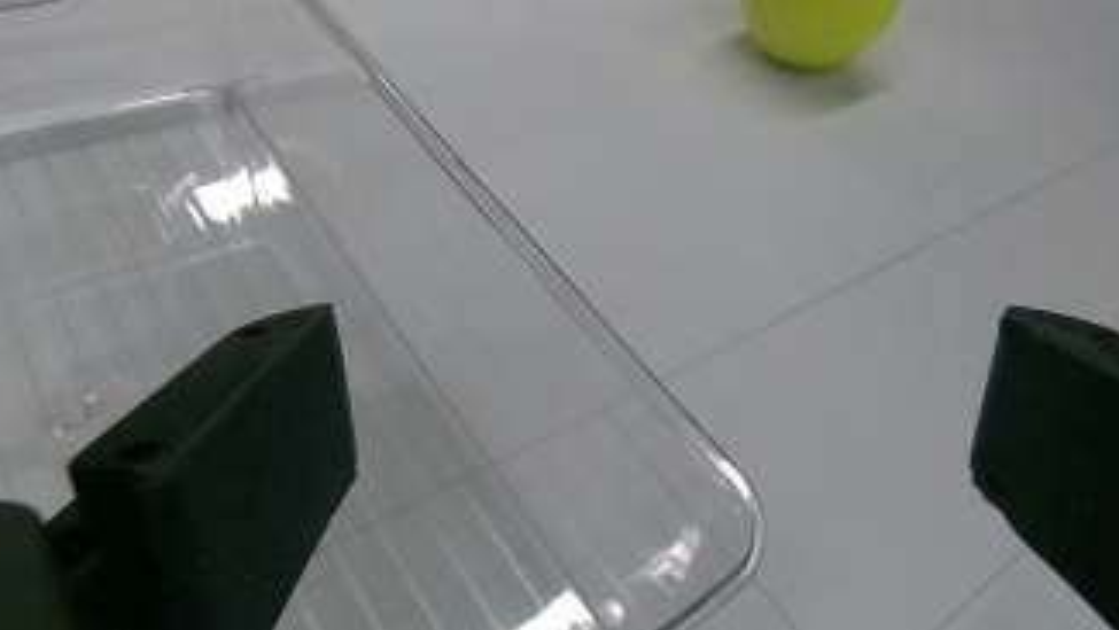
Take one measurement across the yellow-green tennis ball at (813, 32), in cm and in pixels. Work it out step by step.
Actual span ≈ 5.1 cm
Edge pixels: (752, 32), (879, 32)
Span in the image = 879 − 752 = 127 px
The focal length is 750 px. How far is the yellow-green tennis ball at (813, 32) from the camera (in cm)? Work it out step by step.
Depth = focal length × actual span / span in the image = 750 × 5.1 / 127 = 30.1 cm
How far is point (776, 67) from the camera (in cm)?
32.7
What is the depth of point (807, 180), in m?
0.276
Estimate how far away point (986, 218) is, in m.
0.279
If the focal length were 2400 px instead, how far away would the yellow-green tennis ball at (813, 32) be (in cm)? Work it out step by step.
Depth = focal length × actual span / span in the image = 2400 × 5.1 / 127 = 96.4 cm
